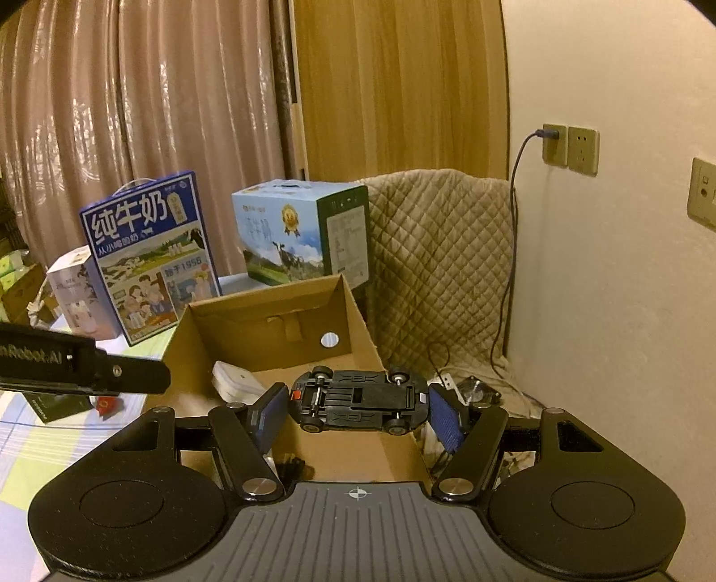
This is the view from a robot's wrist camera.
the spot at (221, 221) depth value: 1480 mm
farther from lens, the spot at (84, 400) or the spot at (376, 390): the spot at (84, 400)
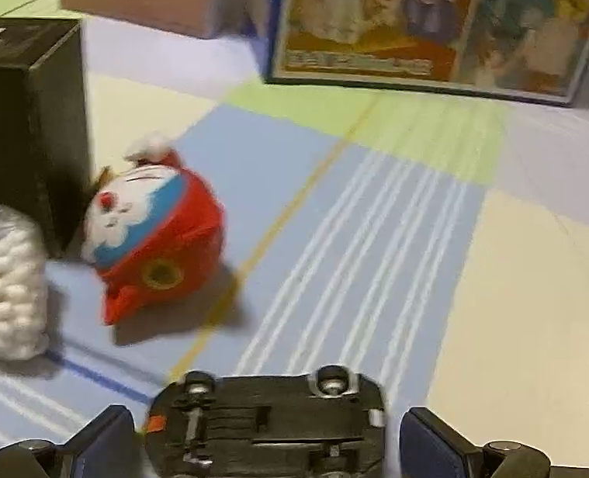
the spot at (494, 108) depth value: 350 mm
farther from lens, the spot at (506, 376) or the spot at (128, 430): the spot at (506, 376)
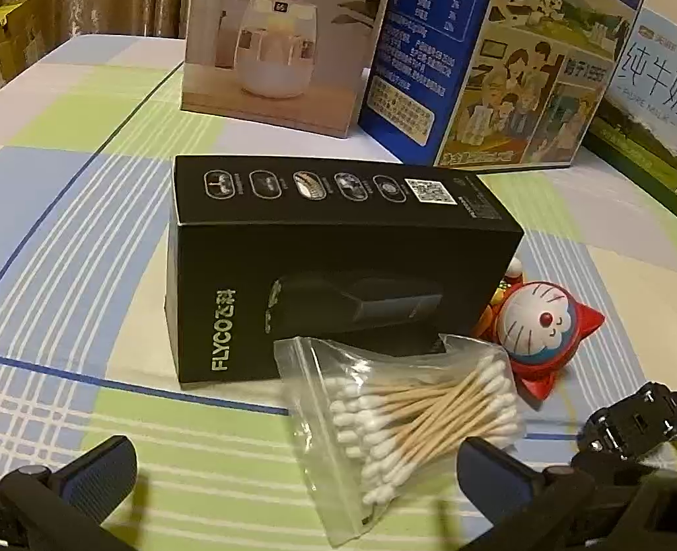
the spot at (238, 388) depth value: 192 mm
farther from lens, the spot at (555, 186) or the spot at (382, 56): the spot at (555, 186)
